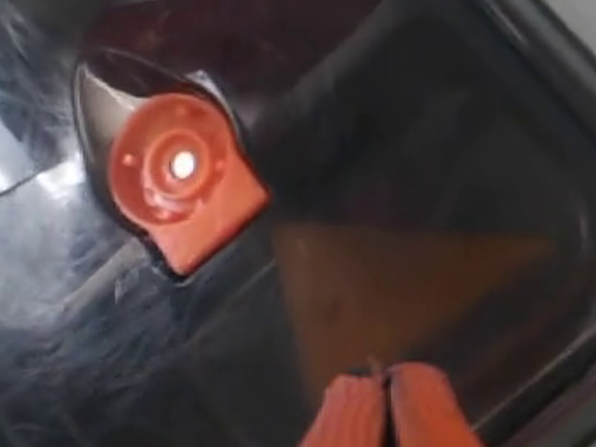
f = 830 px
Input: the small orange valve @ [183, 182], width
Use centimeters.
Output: 2.9
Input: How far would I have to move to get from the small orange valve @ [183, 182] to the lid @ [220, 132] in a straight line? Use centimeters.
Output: 1.3
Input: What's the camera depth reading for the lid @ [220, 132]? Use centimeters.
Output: 17.8
